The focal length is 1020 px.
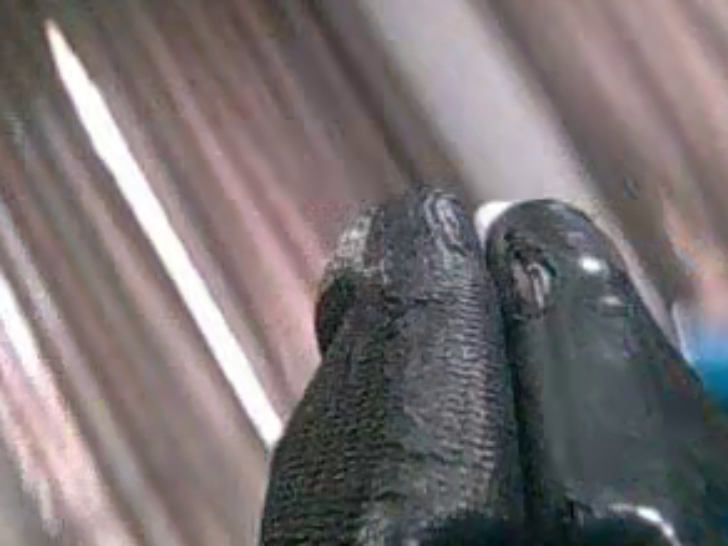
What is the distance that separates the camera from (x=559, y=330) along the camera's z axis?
7.4 centimetres

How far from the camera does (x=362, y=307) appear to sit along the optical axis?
77mm

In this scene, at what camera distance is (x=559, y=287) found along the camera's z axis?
3.07 inches

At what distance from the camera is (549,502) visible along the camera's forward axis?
0.213 ft

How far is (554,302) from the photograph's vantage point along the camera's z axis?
76mm

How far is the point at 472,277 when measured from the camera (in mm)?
79
